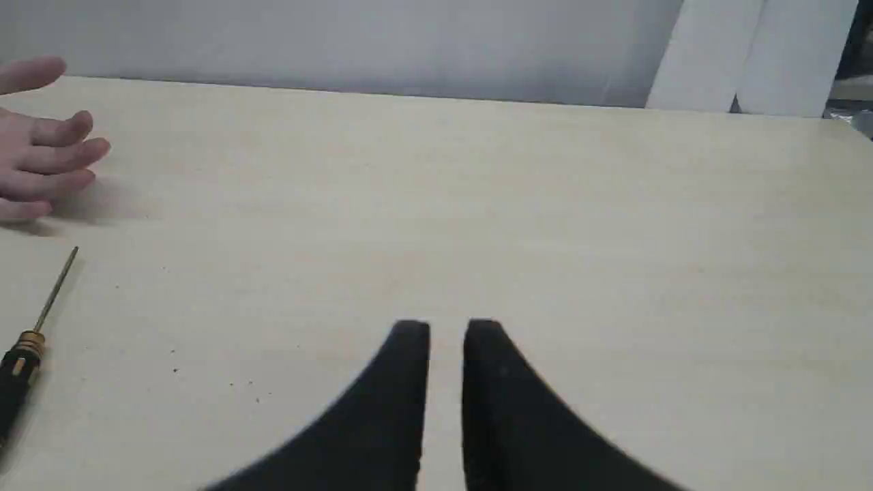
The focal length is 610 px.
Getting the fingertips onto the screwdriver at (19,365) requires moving 21.3 centimetres left, 10.7 centimetres down and 15.6 centimetres forward.
